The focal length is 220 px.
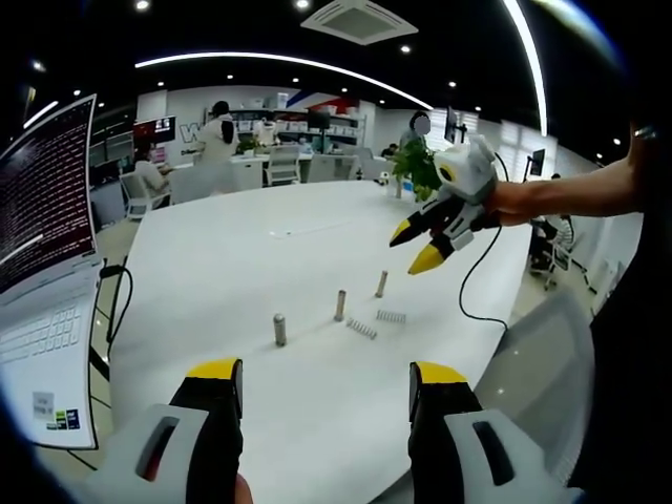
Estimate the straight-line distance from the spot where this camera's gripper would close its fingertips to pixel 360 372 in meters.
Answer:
0.19

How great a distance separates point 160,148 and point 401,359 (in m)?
3.63

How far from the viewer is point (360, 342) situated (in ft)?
1.07

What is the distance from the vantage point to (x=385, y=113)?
5991mm

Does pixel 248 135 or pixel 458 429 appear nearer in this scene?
pixel 458 429

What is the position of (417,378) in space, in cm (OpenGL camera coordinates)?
(3.8, -5.1, -8.3)

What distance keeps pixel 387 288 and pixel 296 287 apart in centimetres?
18.8

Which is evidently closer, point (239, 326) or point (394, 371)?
point (394, 371)

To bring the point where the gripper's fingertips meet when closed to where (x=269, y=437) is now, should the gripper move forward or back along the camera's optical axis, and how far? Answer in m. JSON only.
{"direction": "forward", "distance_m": 0.071}

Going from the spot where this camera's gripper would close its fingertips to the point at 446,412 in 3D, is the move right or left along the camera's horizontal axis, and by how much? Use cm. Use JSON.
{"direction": "right", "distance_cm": 3.8}

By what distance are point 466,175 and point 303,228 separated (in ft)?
1.73

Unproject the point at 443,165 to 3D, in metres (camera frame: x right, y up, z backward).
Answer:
(0.141, 0.121, -0.234)

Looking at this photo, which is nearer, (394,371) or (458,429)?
(458,429)

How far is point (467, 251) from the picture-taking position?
0.65 metres

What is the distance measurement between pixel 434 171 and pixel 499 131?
5.45 m

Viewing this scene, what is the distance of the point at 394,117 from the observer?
581.3 centimetres

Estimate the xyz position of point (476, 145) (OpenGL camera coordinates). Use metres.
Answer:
(0.171, 0.137, -0.193)

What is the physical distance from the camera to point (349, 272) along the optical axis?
491 millimetres

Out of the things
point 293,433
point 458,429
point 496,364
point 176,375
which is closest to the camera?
point 458,429

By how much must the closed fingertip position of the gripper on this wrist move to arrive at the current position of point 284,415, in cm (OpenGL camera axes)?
(-5.9, -12.4, -9.9)

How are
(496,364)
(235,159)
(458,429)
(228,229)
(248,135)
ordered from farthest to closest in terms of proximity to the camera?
(248,135) > (235,159) > (228,229) > (496,364) > (458,429)

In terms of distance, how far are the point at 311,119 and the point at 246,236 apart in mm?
4221

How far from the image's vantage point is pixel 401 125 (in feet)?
18.77

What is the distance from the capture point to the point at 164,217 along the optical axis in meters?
0.72

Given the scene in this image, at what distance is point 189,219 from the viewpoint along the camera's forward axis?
27.84 inches

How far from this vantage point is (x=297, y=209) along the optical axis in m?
0.84

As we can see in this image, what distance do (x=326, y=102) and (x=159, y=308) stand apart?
6947 millimetres
